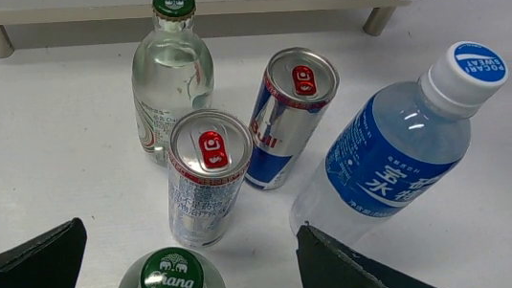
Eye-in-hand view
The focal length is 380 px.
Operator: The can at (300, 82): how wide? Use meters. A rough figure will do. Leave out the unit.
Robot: 0.05
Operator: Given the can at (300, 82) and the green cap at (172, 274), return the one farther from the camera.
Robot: can
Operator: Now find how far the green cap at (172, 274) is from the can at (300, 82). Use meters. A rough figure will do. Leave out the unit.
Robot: 0.17
